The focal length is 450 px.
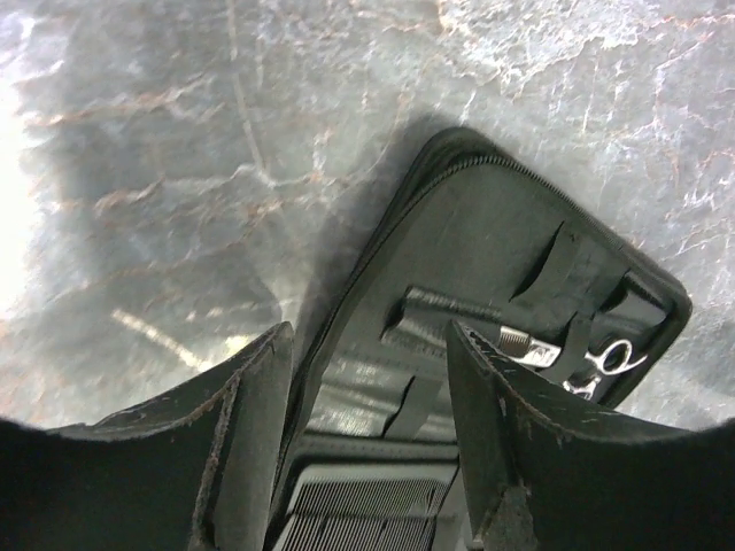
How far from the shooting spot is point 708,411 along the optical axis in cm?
41.1

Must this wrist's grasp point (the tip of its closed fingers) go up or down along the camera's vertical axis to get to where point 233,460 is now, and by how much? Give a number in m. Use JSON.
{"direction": "down", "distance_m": 0.017}

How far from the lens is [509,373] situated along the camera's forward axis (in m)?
0.098

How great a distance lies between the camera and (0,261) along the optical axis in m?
0.109

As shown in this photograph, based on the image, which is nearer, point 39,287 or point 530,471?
point 530,471

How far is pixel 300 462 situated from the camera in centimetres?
17.1

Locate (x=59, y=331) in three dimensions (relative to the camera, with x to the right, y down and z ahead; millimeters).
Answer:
(-86, 15, 122)

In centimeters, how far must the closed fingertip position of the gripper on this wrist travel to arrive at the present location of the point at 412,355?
3.7

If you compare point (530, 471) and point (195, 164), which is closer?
point (530, 471)

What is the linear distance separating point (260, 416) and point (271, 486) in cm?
2.5

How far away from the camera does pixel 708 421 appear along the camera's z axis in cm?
42.4

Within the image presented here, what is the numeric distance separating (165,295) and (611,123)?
0.188 m

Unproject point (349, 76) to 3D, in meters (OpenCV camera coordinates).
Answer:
(-0.007, -0.059, 0.131)

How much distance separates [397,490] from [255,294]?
0.381 ft

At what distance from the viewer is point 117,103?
0.352 feet

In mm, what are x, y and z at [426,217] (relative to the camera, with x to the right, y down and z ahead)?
(18, -20, 153)

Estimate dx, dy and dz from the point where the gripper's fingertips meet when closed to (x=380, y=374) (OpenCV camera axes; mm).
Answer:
(4, 20, 28)

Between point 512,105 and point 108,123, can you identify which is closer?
point 108,123

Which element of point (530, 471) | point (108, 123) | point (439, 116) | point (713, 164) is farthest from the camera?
point (713, 164)

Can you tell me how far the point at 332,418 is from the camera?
0.175 meters

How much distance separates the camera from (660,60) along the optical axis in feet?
0.624

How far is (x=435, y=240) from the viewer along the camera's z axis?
0.160m

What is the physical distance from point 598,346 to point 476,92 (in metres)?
0.157

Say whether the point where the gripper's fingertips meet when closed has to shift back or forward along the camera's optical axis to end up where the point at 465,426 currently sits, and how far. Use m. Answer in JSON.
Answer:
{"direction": "back", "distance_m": 0.032}

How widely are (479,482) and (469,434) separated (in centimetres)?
1.3

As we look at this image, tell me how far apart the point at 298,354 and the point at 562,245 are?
11.7cm

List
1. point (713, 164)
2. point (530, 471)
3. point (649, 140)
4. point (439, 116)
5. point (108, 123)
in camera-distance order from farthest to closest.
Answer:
1. point (713, 164)
2. point (649, 140)
3. point (439, 116)
4. point (108, 123)
5. point (530, 471)
